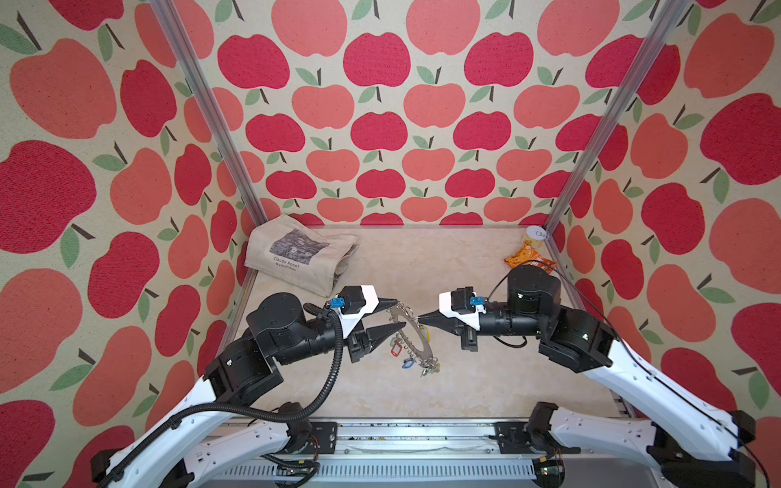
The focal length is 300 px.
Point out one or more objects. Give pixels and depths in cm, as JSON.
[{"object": "printed canvas tote bag", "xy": [285, 249], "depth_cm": 106.1}, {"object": "aluminium base rail", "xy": [440, 452], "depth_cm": 73.6}, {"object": "small yellow white can", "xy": [535, 234], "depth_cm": 113.7}, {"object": "left aluminium corner post", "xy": [174, 26], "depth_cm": 73.5}]
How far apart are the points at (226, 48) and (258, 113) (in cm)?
17.5
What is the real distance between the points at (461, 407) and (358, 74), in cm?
97.4
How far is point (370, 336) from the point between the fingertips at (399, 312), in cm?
8.1
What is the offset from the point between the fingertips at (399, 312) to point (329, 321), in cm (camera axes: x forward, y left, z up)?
-4.9, 11.1, -0.3
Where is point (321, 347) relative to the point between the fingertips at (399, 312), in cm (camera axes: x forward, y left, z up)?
-6.1, 12.0, -4.1
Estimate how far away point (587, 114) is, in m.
0.923
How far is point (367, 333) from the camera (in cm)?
45.4
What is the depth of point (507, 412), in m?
0.789
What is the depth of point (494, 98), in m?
0.903
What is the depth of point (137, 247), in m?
0.647
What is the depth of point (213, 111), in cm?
89.5
